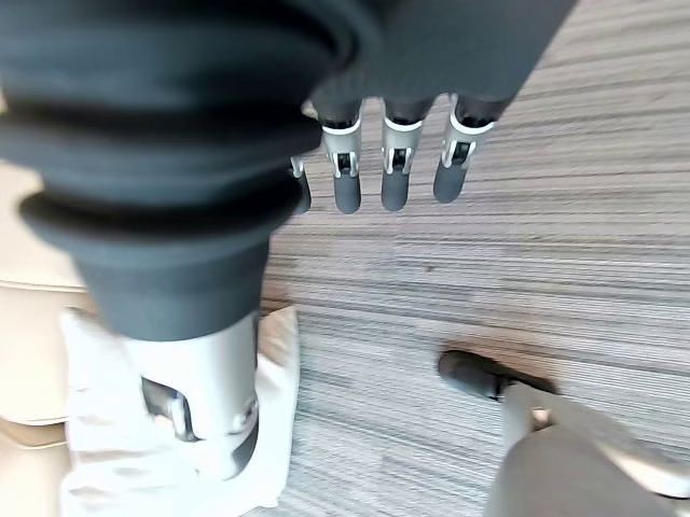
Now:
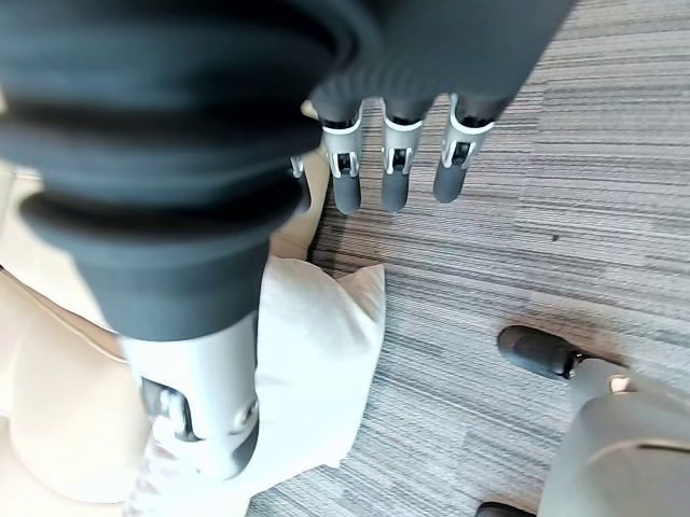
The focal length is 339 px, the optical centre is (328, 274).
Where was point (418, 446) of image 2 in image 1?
[343, 475]
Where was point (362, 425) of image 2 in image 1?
[292, 463]
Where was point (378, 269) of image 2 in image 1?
[288, 312]
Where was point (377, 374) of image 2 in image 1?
[300, 411]
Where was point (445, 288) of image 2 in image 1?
[348, 322]
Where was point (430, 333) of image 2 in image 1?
[341, 366]
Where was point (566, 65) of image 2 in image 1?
hidden
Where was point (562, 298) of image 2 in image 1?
[441, 322]
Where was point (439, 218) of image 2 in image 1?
[335, 257]
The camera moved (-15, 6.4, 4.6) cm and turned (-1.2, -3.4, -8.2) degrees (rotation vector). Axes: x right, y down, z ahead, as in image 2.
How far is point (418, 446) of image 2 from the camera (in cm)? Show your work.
Match in image 1: (343, 475)
Lens distortion: small
With the camera's turn undone = (343, 475) rotated by (1.2, 3.4, 8.2) degrees = (335, 467)
Disparity in x = 335 - 418 = -83 px
Pixels from centre = 335 - 328 = 7 px
Depth = (focal length * move right - pixels from centre * move ahead) / disparity = (339 * (-15) - 7 * 4.6) / (-83) = (-5085 - 32.2) / (-83) = -5117.2 / (-83) = 61.7 cm
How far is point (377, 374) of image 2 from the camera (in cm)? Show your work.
Match in image 1: (300, 411)
Lens distortion: small
With the camera's turn undone = (300, 411) rotated by (1.2, 3.4, 8.2) degrees = (302, 398)
Disparity in x = 302 - 377 = -75 px
Pixels from centre = 302 - 328 = -26 px
Depth = (focal length * move right - pixels from centre * move ahead) / disparity = (339 * (-15) - (-26) * 4.6) / (-75) = (-5085 - (-119.6)) / (-75) = -4965.4 / (-75) = 66.2 cm
